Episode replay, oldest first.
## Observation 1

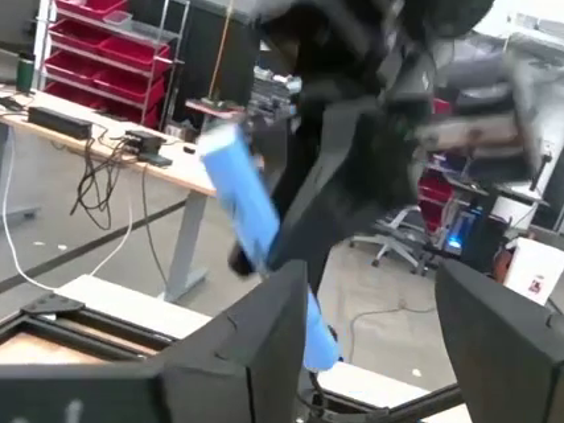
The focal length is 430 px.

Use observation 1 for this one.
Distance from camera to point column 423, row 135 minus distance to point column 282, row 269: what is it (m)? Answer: 0.09 m
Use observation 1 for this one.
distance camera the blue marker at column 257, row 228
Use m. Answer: 0.17 m
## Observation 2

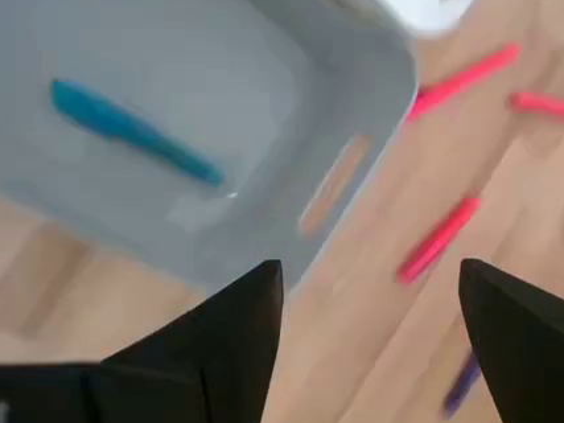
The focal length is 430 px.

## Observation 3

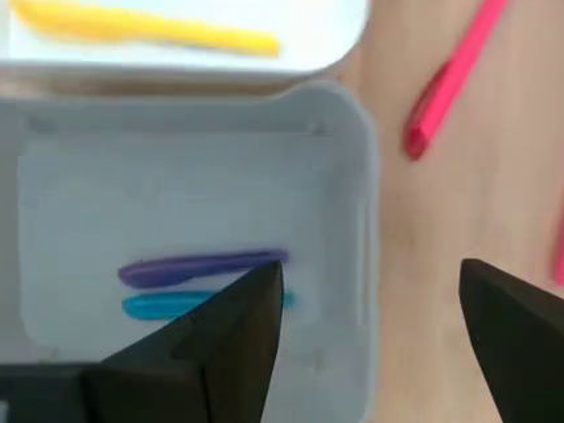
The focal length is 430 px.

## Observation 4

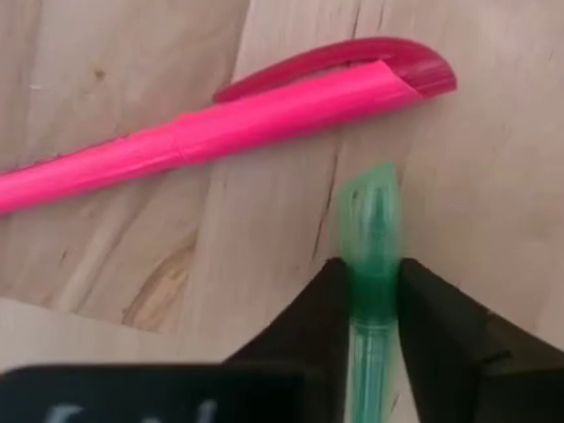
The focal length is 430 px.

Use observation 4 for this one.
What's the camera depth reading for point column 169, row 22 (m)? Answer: 0.10 m
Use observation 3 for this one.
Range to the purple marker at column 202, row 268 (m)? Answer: 0.24 m
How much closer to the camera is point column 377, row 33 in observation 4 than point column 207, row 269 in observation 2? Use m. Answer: 0.16 m
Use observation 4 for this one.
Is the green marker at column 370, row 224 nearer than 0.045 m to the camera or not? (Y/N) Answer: N
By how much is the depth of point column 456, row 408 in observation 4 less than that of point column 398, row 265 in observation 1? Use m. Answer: 3.83 m
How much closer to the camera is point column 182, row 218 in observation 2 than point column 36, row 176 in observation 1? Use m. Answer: 3.38 m
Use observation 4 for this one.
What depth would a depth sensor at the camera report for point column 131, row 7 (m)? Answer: 0.10 m
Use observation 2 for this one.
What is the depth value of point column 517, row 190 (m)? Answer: 0.33 m
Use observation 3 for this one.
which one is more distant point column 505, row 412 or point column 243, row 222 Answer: point column 243, row 222
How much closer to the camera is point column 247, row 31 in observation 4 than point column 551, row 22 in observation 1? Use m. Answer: 4.23 m
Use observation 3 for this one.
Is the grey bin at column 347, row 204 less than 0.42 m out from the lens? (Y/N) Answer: Y
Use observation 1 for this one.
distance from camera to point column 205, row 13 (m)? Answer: 4.70 m
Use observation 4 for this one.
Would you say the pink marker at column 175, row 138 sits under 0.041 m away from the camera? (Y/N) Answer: N
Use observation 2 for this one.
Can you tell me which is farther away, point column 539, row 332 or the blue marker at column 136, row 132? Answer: the blue marker at column 136, row 132
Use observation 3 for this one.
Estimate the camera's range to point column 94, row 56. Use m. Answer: 0.24 m
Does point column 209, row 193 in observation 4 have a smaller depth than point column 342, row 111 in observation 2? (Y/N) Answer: Y
